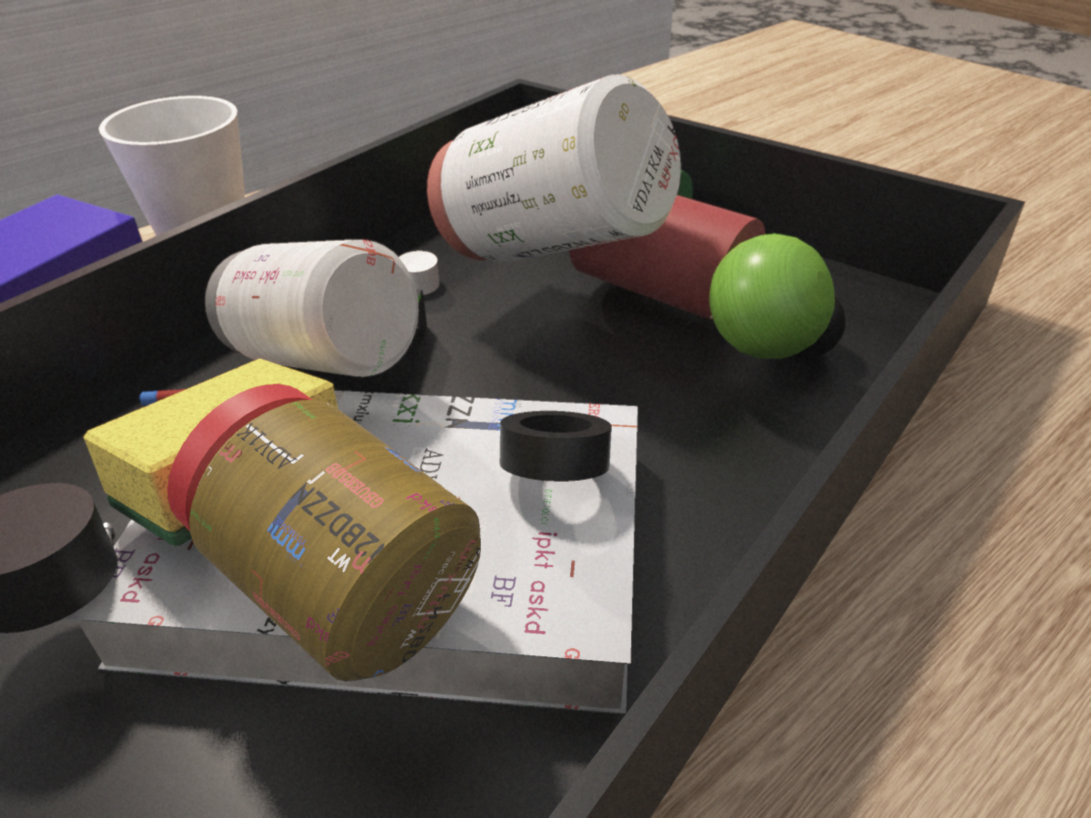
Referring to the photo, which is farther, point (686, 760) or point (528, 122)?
point (528, 122)

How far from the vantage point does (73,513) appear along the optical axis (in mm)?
329

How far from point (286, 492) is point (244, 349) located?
0.184 metres

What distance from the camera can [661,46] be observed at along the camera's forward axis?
4.152 feet

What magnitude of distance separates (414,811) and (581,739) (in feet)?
0.221

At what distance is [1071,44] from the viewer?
301.1 cm

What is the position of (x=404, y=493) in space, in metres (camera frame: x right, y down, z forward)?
(-0.047, 0.028, 0.276)

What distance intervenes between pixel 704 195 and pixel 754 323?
23.7cm

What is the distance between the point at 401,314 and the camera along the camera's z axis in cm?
40.3

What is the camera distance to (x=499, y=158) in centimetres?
45.7

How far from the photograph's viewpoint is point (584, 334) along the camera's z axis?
53.5 cm

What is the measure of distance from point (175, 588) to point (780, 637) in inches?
9.99

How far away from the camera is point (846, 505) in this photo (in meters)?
0.398

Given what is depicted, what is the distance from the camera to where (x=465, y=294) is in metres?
0.575

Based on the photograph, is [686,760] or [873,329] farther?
[873,329]

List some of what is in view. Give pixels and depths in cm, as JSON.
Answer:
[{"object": "jar", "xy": [558, 174], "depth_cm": 42.8}]

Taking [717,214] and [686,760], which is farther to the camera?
[717,214]

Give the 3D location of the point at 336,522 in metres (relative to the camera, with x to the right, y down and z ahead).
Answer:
(-0.067, 0.036, 0.266)
